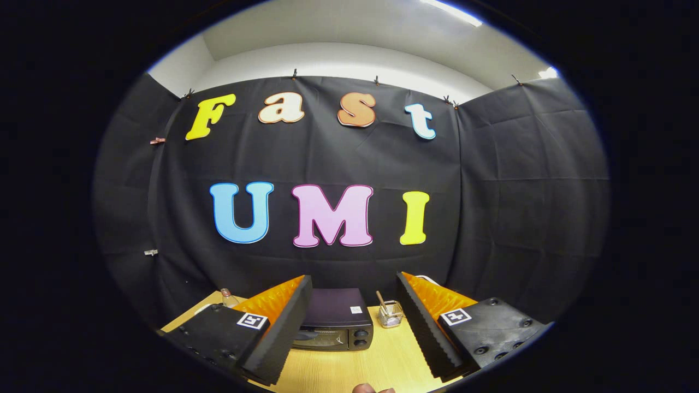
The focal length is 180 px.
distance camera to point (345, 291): 0.544 m
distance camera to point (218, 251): 0.667 m
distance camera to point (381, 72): 0.876 m
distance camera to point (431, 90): 0.947 m
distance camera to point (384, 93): 0.872 m
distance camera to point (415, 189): 0.889 m
